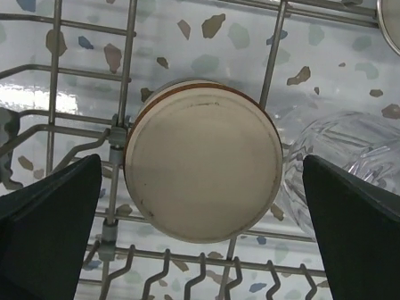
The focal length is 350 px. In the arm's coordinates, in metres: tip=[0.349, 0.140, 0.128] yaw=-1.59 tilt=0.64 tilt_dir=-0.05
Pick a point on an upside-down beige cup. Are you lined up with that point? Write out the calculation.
Upside-down beige cup: pixel (205, 162)
Going straight down, the gripper lands at: (201, 163)
Gap right in the picture ≈ 0.002 m
Gap up in the picture ≈ 0.005 m
Picture right, in the arm's axes = (cos(yaw), sin(yaw)) = (cos(-1.59), sin(-1.59)) = (-0.019, -1.000)
Picture up, in the arm's axes = (-sin(yaw), cos(yaw)) = (1.000, -0.019)
Move = gap right · picture right + gap up · picture up = 0.002 · (-0.019, -1.000) + 0.005 · (1.000, -0.019) = (0.005, -0.002) m
New position = tip + move = (0.349, 0.140) + (0.005, -0.002) = (0.354, 0.138) m
Distance to move = √(0.005² + (-0.002)²) = 0.005 m
Lined up (within 0.02 m)? 0.005 < 0.02, so yes
